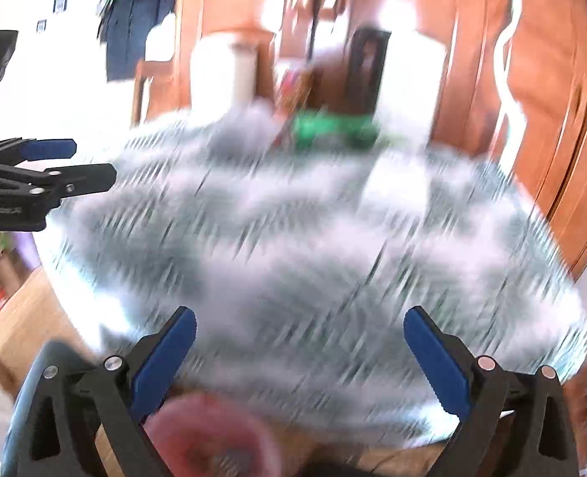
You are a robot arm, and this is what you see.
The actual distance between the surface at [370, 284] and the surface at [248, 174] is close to 18.8 centimetres.
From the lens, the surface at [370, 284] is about 16.7 centimetres away.
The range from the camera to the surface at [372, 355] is 15.5 centimetres.
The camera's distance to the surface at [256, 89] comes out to 56.3 centimetres.
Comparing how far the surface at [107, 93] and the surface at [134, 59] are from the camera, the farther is the surface at [107, 93].
